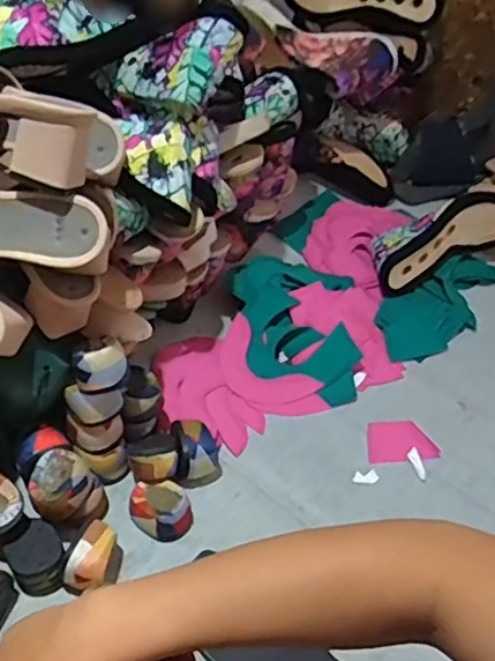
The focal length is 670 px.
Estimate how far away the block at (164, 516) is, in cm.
65.8
